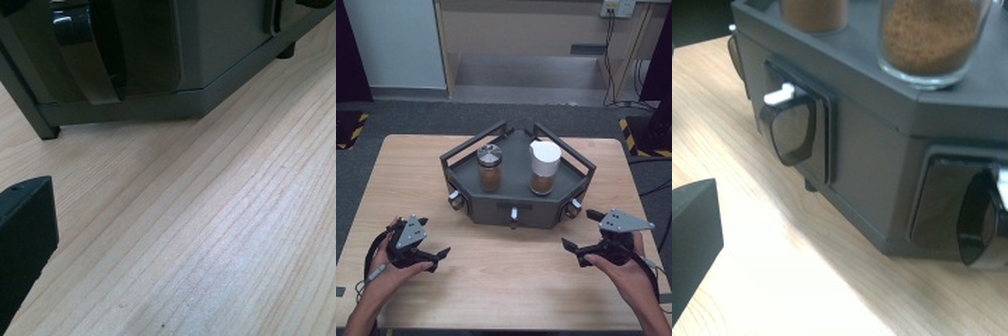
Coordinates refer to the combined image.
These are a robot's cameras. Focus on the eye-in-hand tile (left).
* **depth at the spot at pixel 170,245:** 0.124 metres
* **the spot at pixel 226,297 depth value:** 0.108 metres
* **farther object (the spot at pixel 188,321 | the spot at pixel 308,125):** the spot at pixel 308,125
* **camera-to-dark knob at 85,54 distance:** 0.105 metres
